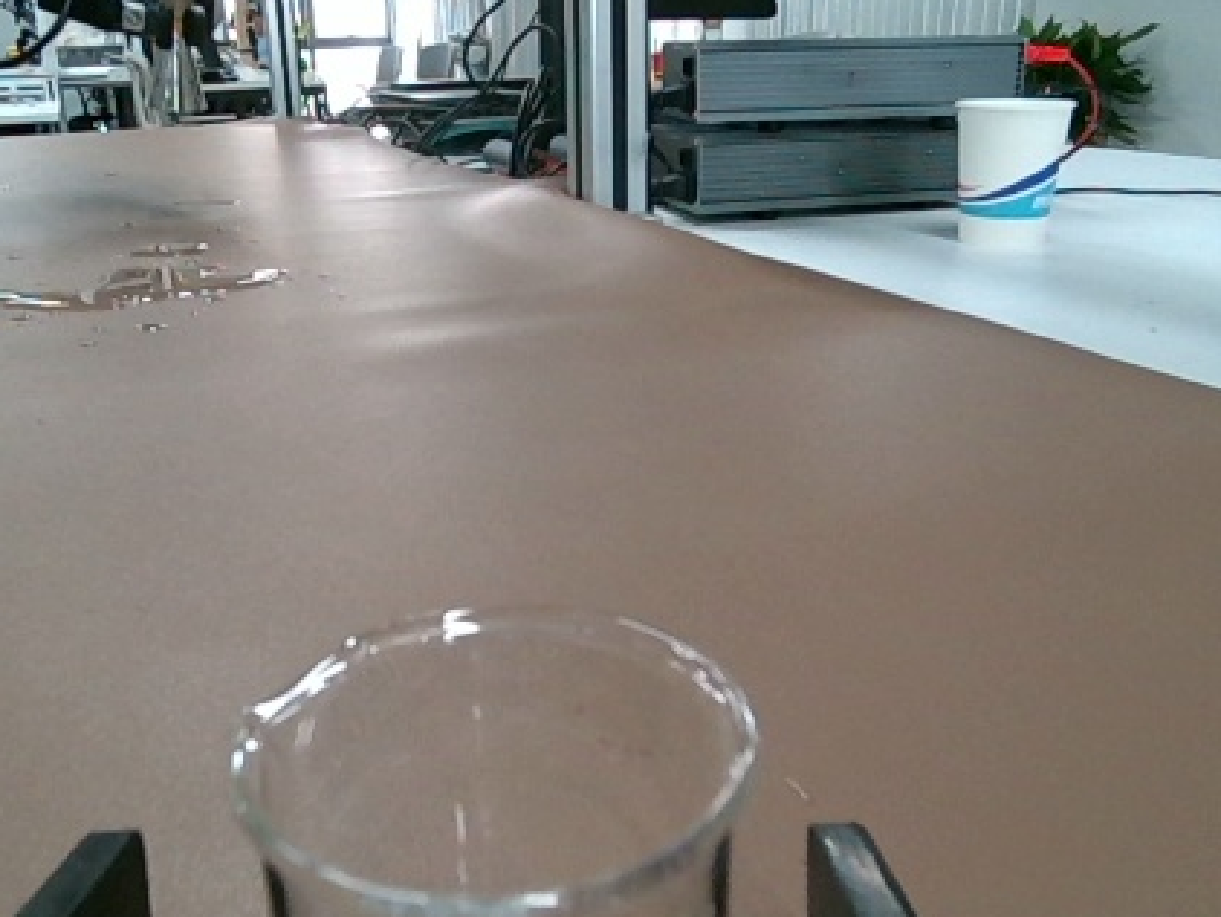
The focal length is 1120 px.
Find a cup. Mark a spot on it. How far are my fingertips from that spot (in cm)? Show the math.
Where the fingertips would meet: at (482, 840), depth ~ 16.4 cm
Cup: at (487, 802), depth ~ 18.4 cm
Forward = object depth - fingertip depth = 18.4 - 16.4 = 2.0 cm
Right of the fingertips ~ -0.1 cm
Down from the fingertips ~ 0.1 cm
Straight-line distance = sqrt(forward**2 + right**2 + down**2) = sqrt(2.0**2 + (-0.1)**2 + 0.1**2) = 2.0 cm
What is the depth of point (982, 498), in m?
0.298
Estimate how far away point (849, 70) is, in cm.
78.8
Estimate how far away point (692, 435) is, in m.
0.351
